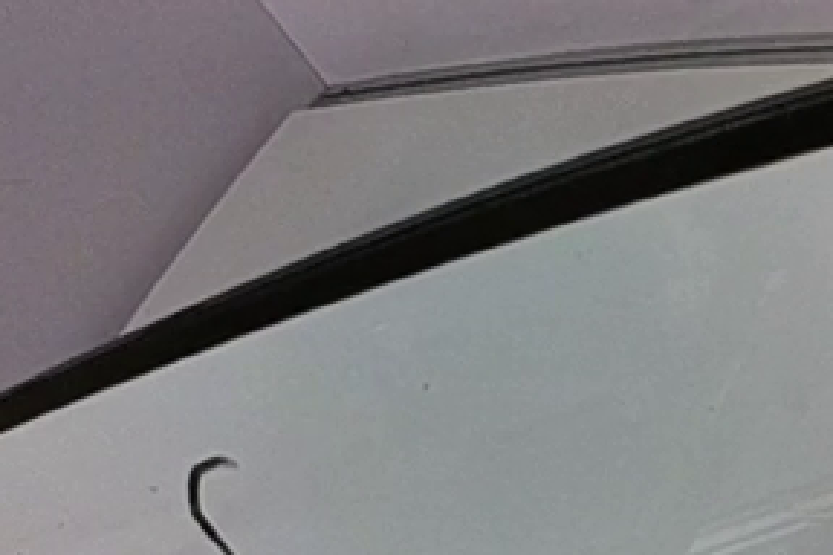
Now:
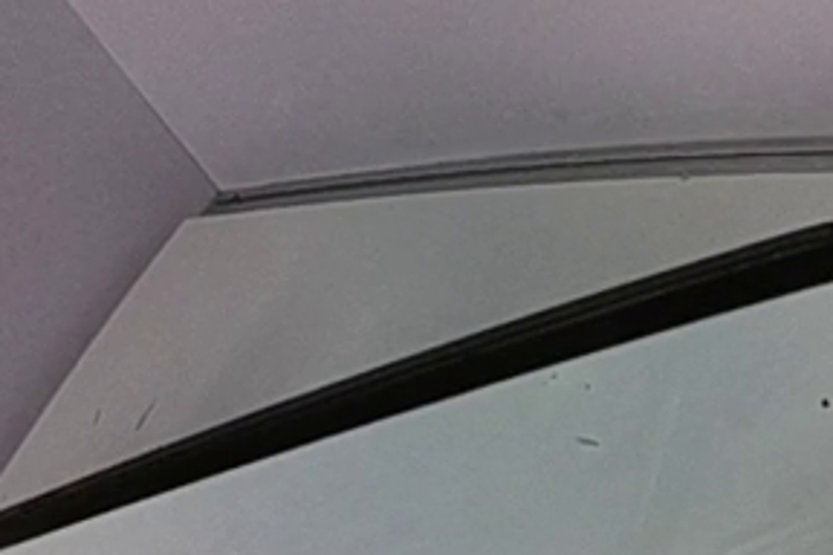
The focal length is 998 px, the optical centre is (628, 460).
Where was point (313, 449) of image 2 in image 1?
[555, 238]
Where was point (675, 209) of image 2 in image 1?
hidden
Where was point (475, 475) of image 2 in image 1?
[767, 274]
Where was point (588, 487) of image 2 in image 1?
out of view
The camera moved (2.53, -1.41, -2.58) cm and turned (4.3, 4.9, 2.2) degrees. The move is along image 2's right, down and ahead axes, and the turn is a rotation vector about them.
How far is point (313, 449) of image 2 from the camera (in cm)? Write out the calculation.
Match in image 1: (555, 238)
Lens distortion: too large to triangulate
Estimated depth ≈ 13.2 cm
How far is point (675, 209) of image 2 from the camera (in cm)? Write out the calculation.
Match in image 1: hidden, so can't triangulate
Estimated depth ≈ 49.5 cm
